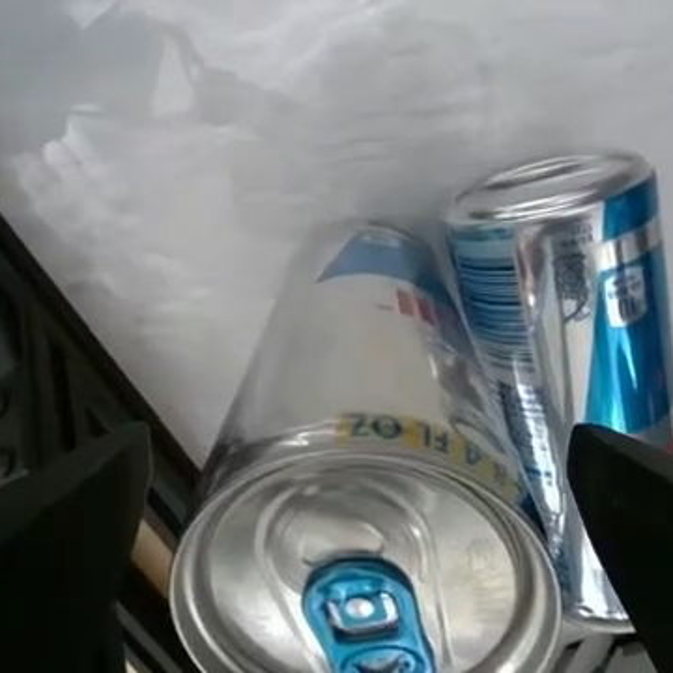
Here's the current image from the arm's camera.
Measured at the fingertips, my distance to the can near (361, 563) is 3.2 cm.
